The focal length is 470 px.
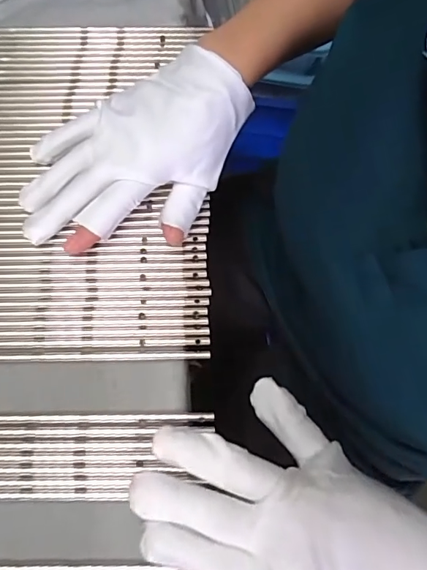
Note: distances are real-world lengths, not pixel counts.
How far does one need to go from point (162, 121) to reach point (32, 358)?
0.170 metres

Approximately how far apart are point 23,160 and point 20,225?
49mm

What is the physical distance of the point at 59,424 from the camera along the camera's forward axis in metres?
0.293

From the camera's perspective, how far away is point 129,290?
1.013 ft

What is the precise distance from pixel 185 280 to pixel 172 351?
4.5 cm

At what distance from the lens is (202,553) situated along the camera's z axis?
0.277 m

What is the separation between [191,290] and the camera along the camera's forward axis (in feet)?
1.027

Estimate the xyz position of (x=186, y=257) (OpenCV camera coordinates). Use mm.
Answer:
(-20, -22, 316)

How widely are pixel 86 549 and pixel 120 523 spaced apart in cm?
2.1

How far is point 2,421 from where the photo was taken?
11.42 inches

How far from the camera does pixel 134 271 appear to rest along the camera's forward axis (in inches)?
12.26

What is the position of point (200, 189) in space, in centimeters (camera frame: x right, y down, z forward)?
(-1.0, -6.6, 30.3)

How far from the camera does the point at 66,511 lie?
0.941 feet

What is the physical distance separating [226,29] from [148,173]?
125mm

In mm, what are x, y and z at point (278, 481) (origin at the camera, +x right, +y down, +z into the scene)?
(31, 96, 278)

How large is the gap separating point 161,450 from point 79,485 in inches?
2.02

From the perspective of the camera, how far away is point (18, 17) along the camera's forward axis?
334 millimetres

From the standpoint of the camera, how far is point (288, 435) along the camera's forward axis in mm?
307
